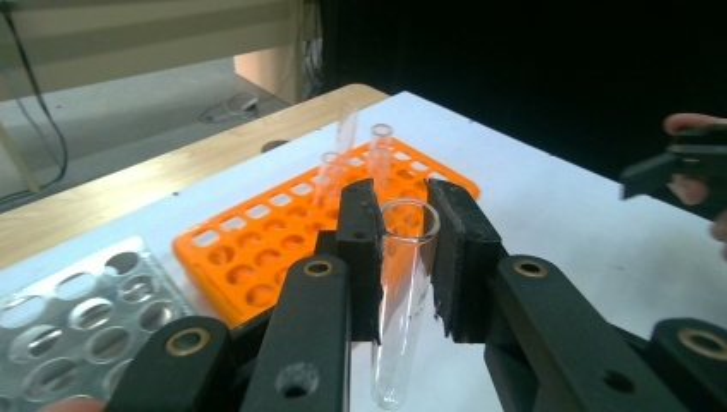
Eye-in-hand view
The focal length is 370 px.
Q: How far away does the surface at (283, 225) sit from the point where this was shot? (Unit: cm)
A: 29.0
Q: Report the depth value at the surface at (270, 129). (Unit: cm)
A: 52.2
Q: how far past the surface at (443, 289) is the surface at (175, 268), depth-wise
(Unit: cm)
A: 21.6
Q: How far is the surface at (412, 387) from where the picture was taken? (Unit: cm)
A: 25.1
